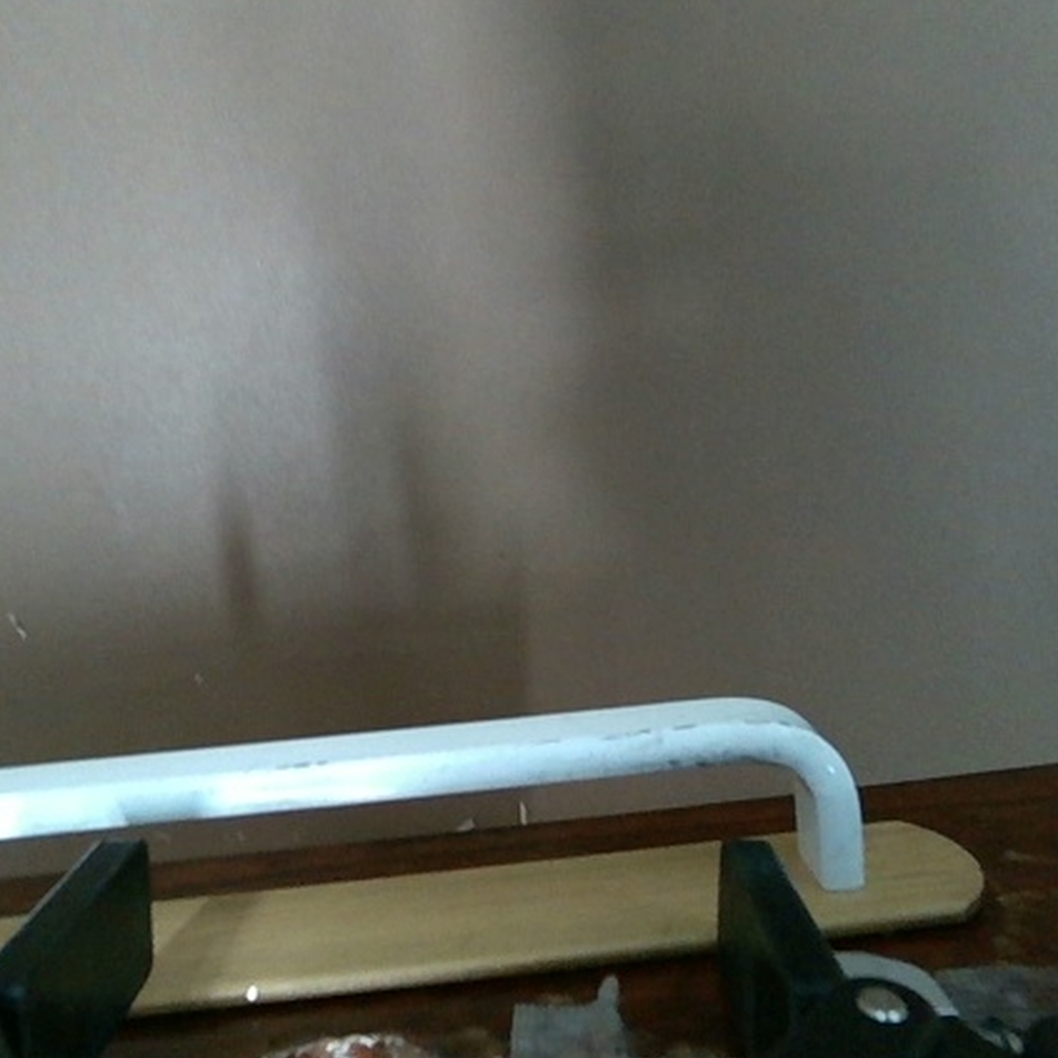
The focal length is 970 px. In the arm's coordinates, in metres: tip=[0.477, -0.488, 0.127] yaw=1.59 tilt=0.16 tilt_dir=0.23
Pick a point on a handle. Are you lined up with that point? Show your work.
Handle: pixel (341, 766)
Spot straight below the gripper: (437, 867)
Gap right in the picture ≈ -0.014 m
Gap up in the picture ≈ 0.024 m
Picture right, in the arm's axes = (cos(yaw), sin(yaw)) = (cos(1.59), sin(1.59)) = (-0.019, 1.000)
Picture up, in the arm's axes = (-sin(yaw), cos(yaw)) = (-1.000, -0.019)
Move = gap right * picture right + gap up * picture up = -0.014 * (-0.019, 1.000) + 0.024 * (-1.000, -0.019) = (-0.024, -0.014) m
Target = tip + move = (0.477, -0.488) + (-0.024, -0.014) = (0.453, -0.502) m
Distance to move = sqrt((-0.024)^2 + (-0.014)^2) = 0.028 m
Lined up (within 0.02 m)? 0.028 >= 0.02, so no
